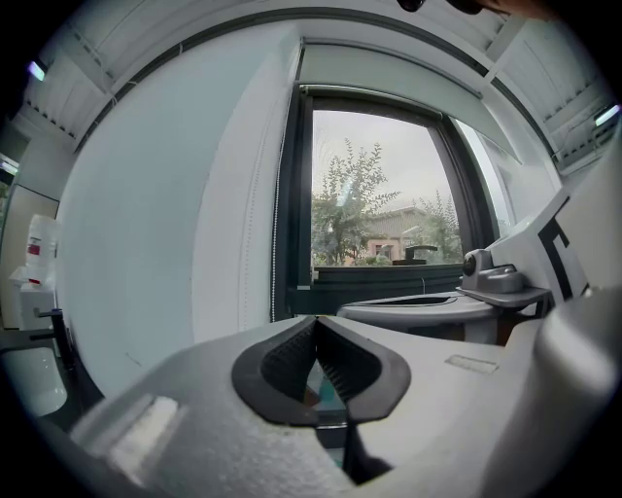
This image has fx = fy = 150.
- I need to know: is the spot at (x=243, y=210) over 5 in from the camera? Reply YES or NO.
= YES
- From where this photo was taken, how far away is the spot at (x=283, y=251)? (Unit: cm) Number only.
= 32.9
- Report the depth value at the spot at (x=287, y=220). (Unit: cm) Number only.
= 34.0
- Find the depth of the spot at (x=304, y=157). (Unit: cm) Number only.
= 40.6
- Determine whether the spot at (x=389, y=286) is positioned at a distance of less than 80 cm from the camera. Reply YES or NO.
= YES
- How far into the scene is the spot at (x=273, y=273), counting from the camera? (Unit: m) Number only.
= 0.315
